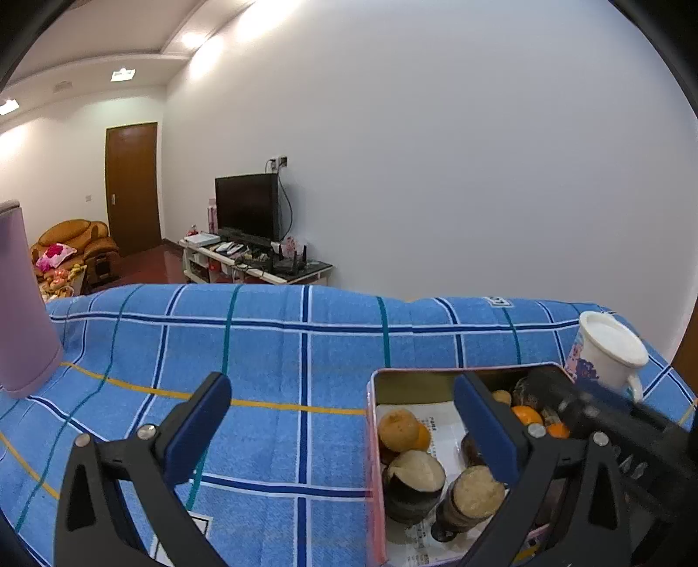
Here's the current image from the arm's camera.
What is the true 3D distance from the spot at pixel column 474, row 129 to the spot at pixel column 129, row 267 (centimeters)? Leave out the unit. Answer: 383.0
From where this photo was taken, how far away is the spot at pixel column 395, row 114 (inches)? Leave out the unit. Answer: 41.4
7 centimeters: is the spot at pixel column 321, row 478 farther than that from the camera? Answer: yes
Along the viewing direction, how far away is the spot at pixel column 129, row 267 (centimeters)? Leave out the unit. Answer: 268.9
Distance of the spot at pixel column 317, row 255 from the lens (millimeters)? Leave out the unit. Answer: 1637
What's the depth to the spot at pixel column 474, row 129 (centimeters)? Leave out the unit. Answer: 87.1
